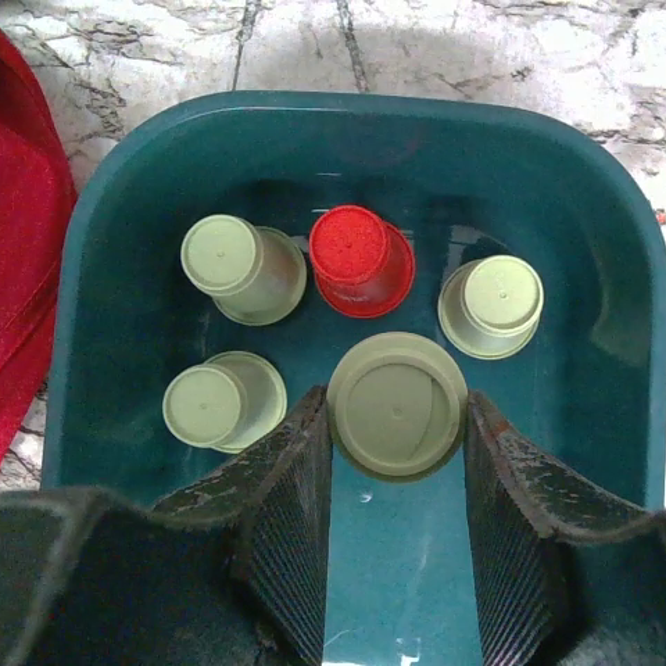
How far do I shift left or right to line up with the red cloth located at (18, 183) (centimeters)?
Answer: Left: 12 centimeters
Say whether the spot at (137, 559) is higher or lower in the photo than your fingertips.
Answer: Lower
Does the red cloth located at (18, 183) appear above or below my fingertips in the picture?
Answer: Above
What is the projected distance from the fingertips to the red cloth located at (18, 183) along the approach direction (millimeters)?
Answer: 72 millimeters
